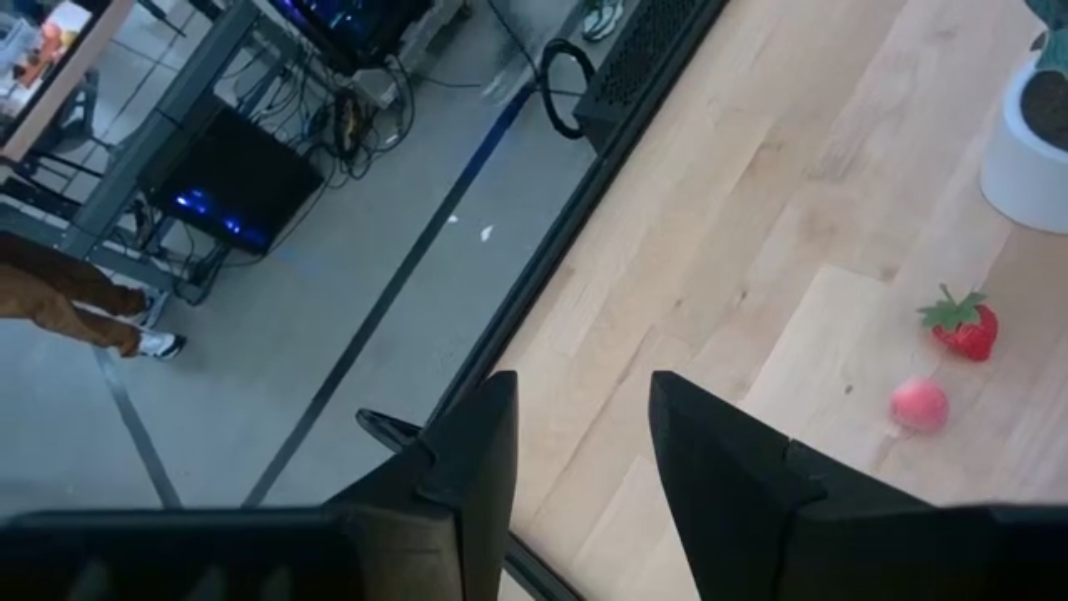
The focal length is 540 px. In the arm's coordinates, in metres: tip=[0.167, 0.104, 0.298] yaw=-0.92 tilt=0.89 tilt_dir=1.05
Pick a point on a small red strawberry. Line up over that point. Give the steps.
Small red strawberry: at (962, 323)
Going straight down, the gripper lands at: (755, 517)
Offset right in the picture ≈ 0.142 m
Offset up in the picture ≈ 0.104 m
Picture right, in the arm's axes = (cos(yaw), sin(yaw)) = (cos(-0.92), sin(-0.92)) = (0.606, -0.796)
Picture up, in the arm's axes = (-sin(yaw), cos(yaw)) = (0.796, 0.606)
Move = offset right × picture right + offset up × picture up = 0.142 × (0.606, -0.796) + 0.104 × (0.796, 0.606) = (0.169, -0.050) m
Target = tip + move = (0.167, 0.104) + (0.169, -0.050) = (0.336, 0.054) m
Distance to move = √(0.169² + (-0.050)²) = 0.176 m
Lined up already (within 0.02 m)? 0.176 ≥ 0.02, so no
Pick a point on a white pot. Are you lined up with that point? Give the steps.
White pot: at (1025, 164)
Going straight down, the gripper lands at: (755, 517)
Offset right in the picture ≈ 0.192 m
Offset up in the picture ≈ 0.187 m
Picture right, in the arm's axes = (cos(yaw), sin(yaw)) = (cos(-0.92), sin(-0.92)) = (0.606, -0.796)
Picture up, in the arm's axes = (-sin(yaw), cos(yaw)) = (0.796, 0.606)
Move = offset right × picture right + offset up × picture up = 0.192 × (0.606, -0.796) + 0.187 × (0.796, 0.606) = (0.265, -0.040) m
Target = tip + move = (0.167, 0.104) + (0.265, -0.040) = (0.432, 0.064) m
Distance to move = √(0.265² + (-0.040)²) = 0.268 m
Lined up (within 0.02 m)? 0.268 ≥ 0.02, so no
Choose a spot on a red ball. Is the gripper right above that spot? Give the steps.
Red ball: at (918, 399)
Going straight down, the gripper lands at: (755, 517)
Offset right in the picture ≈ 0.108 m
Offset up in the picture ≈ 0.061 m
Picture right, in the arm's axes = (cos(yaw), sin(yaw)) = (cos(-0.92), sin(-0.92)) = (0.606, -0.796)
Picture up, in the arm's axes = (-sin(yaw), cos(yaw)) = (0.796, 0.606)
Move = offset right × picture right + offset up × picture up = 0.108 × (0.606, -0.796) + 0.061 × (0.796, 0.606) = (0.114, -0.049) m
Target = tip + move = (0.167, 0.104) + (0.114, -0.049) = (0.281, 0.055) m
Distance to move = √(0.114² + (-0.049)²) = 0.124 m
Lined up (within 0.02 m)? 0.124 ≥ 0.02, so no
